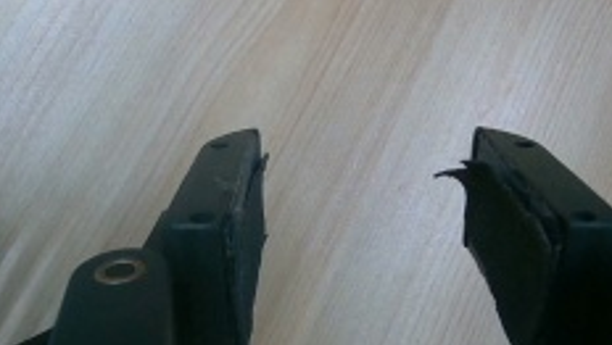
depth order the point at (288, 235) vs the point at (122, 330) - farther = point at (288, 235)
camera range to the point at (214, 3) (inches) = 7.2
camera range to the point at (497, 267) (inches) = 3.9
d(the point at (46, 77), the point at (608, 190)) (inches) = 7.3
